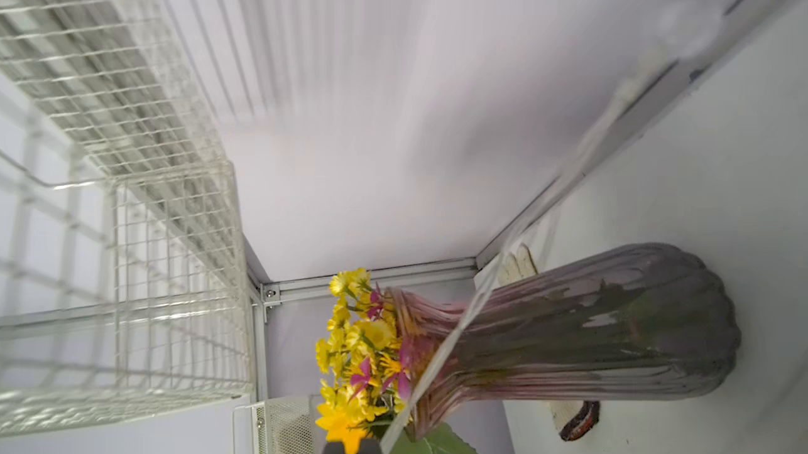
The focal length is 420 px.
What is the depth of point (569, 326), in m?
0.28
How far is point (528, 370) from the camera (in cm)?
27.5
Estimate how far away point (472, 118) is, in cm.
35.3
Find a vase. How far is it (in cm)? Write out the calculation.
Position in the image: (617, 326)
Edges: (452, 351), (733, 310)
Span in pixels = sqrt((733 - 452)^2 + (351 - 310)^2) = 284 px
Real span: about 17.9 cm
Distance from the camera = focal length * real span / span in pixels = 420 * 17.9 / 284 = 26.5 cm
